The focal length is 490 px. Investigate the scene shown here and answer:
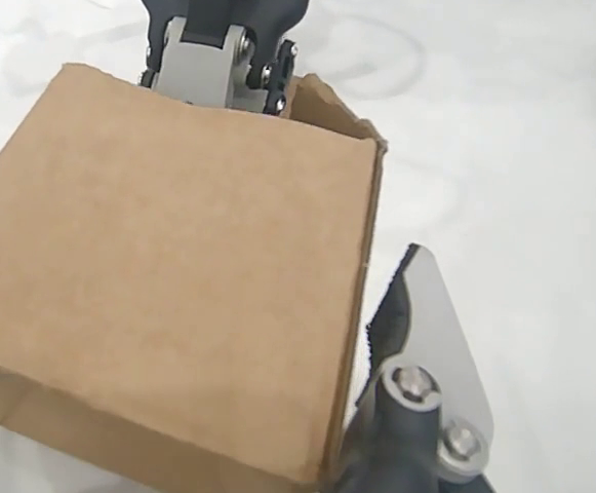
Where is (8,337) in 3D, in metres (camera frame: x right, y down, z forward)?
(-0.051, 0.017, 0.079)

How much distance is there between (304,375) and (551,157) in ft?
0.710

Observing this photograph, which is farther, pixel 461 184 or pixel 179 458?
pixel 461 184

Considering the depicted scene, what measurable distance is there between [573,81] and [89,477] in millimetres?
306

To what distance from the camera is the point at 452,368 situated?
3.96 inches

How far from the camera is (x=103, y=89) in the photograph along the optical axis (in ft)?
0.389

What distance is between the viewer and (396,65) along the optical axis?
27.8 cm

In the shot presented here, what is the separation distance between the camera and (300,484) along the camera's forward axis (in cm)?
8.4

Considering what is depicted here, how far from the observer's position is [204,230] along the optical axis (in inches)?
3.99

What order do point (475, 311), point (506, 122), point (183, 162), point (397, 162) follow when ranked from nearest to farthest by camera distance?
point (183, 162) < point (475, 311) < point (397, 162) < point (506, 122)

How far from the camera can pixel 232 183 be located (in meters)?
0.110

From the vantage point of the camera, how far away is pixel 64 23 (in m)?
0.243

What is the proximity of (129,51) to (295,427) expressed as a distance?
222mm

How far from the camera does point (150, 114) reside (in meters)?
0.117

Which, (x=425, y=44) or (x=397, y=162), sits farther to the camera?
(x=425, y=44)

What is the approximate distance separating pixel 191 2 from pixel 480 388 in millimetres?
110

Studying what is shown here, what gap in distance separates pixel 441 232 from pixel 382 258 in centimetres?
3.0

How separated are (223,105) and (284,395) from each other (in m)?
0.077

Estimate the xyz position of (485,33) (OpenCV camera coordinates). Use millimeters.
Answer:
(105, -122, 311)

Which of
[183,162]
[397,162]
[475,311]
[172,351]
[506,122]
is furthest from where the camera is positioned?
[506,122]

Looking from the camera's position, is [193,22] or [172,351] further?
[193,22]

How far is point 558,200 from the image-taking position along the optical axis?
24.9 centimetres

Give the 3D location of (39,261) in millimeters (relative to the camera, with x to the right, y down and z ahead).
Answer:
(-49, 3, 88)
